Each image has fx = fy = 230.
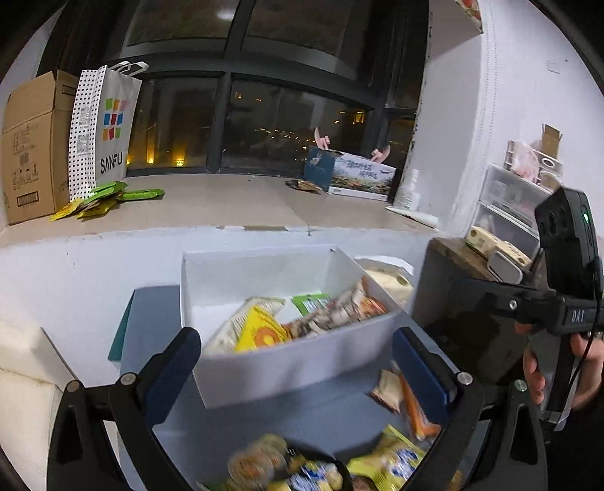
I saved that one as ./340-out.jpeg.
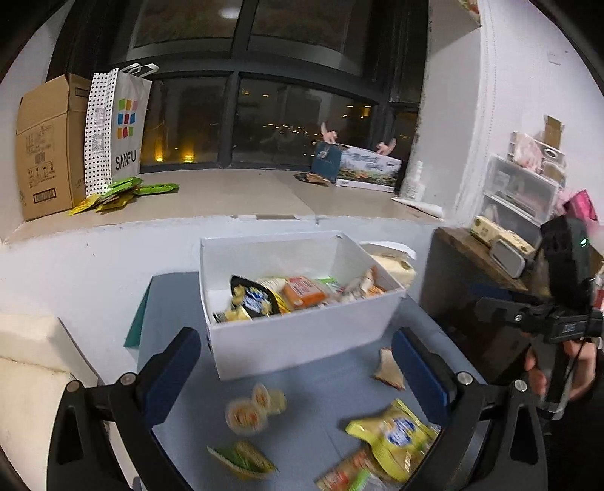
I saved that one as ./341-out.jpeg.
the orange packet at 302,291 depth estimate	398 mm
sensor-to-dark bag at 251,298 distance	305 mm
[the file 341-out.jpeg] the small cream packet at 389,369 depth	322 mm
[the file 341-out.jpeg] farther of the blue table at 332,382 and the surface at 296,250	the surface at 296,250
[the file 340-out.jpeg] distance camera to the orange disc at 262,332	335 mm
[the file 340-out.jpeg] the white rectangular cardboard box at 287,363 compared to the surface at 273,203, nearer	the white rectangular cardboard box at 287,363
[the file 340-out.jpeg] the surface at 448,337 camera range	1188 mm
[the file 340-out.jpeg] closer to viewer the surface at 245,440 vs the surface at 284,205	the surface at 245,440
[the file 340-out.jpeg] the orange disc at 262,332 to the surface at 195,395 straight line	139 mm
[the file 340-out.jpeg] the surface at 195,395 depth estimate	256 mm
